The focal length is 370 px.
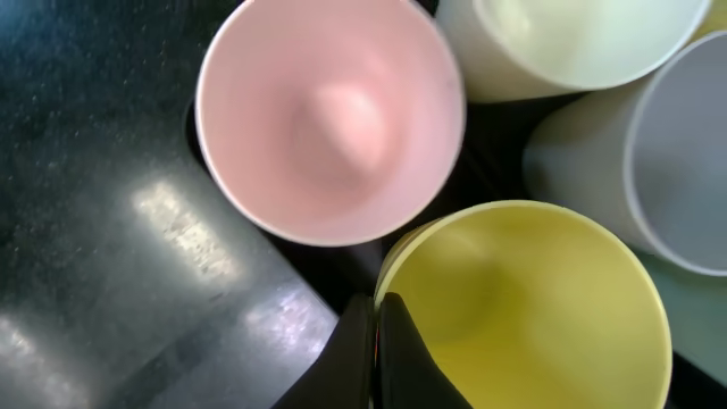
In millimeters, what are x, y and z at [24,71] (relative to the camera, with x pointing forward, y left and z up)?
(176, 159, 65)

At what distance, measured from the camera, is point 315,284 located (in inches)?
7.62

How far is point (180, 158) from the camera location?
18.4cm

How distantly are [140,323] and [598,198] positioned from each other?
0.215m

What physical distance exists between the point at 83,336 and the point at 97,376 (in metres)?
0.022

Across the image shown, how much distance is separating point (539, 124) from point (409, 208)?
12.2cm

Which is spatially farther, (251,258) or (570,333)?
(251,258)

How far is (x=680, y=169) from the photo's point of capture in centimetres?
14.7

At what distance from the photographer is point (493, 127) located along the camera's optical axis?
0.192 m

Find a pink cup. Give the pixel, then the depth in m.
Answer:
[331, 118], 0.159 m

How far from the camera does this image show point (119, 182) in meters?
0.183

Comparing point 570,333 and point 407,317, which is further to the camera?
point 570,333

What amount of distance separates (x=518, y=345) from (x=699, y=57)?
118 millimetres

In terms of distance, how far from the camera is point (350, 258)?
0.193 m

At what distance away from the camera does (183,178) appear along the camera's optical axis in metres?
0.185

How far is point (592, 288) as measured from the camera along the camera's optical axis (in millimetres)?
125

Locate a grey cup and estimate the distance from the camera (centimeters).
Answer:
[682, 160], 14.7 centimeters

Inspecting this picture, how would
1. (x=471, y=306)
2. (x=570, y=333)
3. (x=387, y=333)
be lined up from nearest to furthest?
(x=387, y=333) < (x=570, y=333) < (x=471, y=306)

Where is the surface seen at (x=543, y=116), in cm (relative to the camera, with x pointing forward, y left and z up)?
(19.3, -9.9, 4.7)
